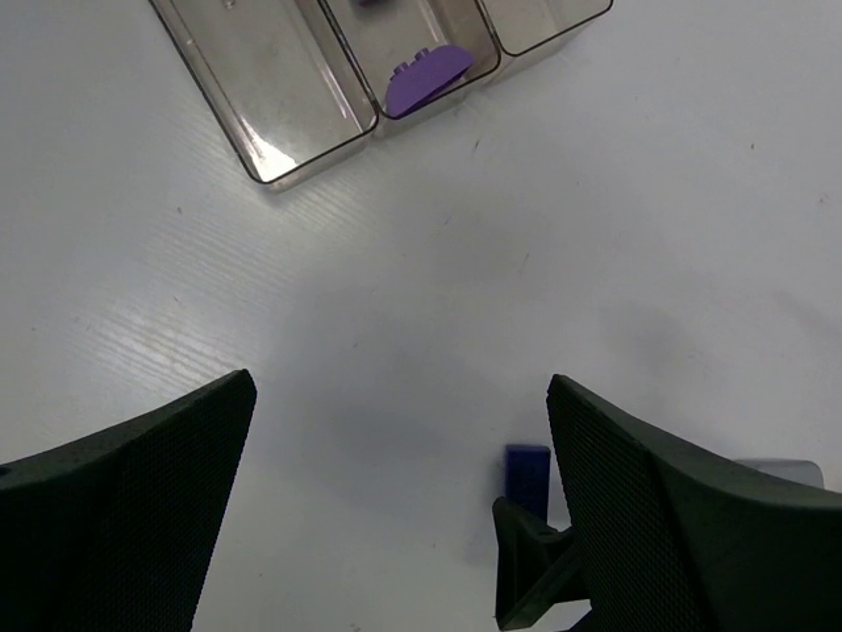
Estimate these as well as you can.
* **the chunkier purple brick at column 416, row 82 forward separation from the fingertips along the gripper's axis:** 22 cm
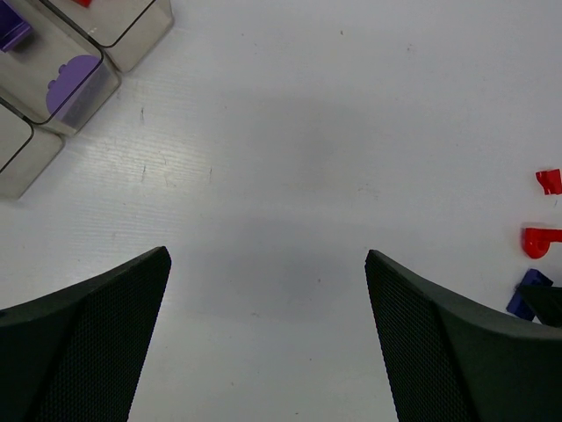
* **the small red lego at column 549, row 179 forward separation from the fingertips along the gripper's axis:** 22 cm
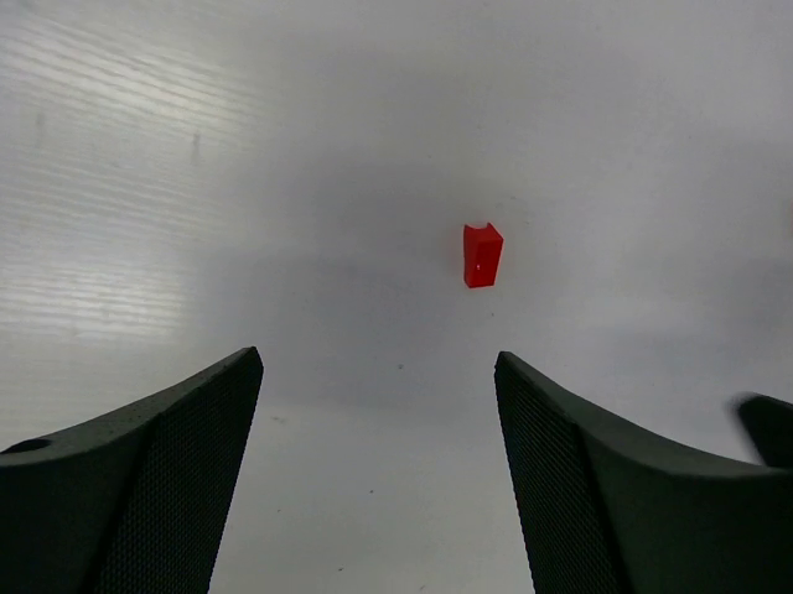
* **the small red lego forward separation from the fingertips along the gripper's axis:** 11 cm
